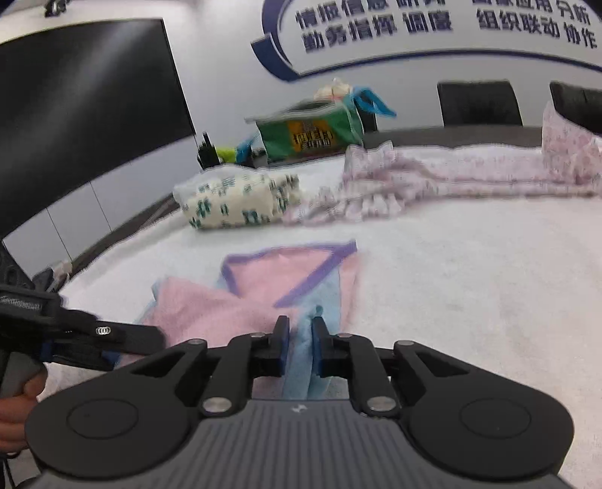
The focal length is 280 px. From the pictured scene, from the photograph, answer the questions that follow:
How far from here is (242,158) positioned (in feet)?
2.747

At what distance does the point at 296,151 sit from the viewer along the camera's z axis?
72.5 cm

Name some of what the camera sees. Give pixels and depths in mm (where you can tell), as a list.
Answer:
- white-covered desk (470, 282): 185 mm
- pink garment (263, 297)

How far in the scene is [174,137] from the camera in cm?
221.6

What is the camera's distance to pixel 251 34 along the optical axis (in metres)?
2.143

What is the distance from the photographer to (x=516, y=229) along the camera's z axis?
22.0 centimetres

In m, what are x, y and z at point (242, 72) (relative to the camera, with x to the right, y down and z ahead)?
(-0.592, -1.884, 2.414)

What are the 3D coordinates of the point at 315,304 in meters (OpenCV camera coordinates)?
(0.011, 0.034, 0.191)

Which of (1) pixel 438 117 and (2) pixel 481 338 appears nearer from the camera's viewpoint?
(2) pixel 481 338

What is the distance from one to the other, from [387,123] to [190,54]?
2105 mm

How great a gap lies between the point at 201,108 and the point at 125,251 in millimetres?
2580

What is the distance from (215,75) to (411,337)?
3262 mm

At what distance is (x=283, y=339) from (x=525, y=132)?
898 mm

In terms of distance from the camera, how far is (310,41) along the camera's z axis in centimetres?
203.5

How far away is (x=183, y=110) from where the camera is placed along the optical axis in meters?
2.257

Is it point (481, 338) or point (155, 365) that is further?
point (481, 338)

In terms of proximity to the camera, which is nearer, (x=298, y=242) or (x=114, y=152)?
(x=298, y=242)

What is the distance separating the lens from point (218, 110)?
263.6 centimetres
